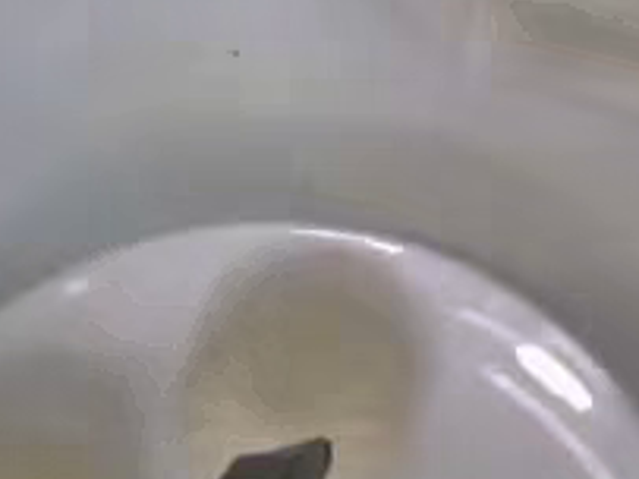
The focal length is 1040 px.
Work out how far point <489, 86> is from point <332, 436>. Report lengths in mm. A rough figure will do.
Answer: 146
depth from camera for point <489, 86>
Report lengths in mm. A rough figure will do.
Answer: 401
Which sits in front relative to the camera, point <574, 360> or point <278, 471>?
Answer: point <278, 471>
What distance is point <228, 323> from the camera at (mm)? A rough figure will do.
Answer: 373
